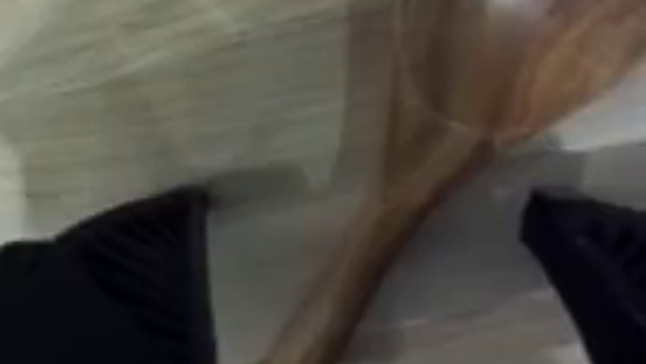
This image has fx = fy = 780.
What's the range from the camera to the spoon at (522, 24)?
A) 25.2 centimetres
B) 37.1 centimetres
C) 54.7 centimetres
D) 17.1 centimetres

D)

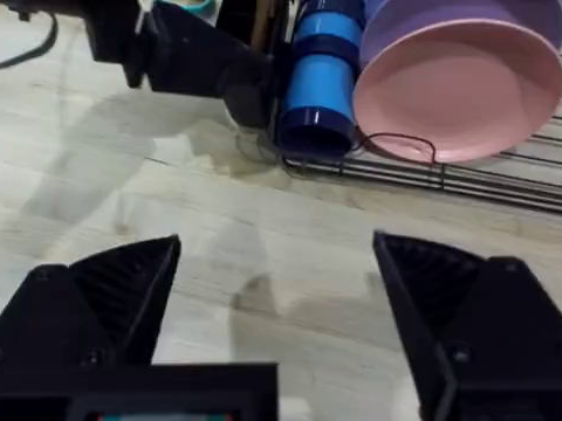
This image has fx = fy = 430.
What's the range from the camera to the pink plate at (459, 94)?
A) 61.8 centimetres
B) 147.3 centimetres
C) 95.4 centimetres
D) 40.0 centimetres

D)

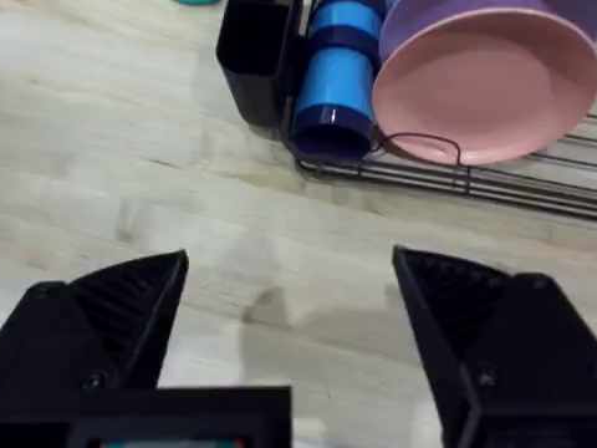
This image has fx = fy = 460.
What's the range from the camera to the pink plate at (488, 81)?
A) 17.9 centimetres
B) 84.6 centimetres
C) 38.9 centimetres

C)

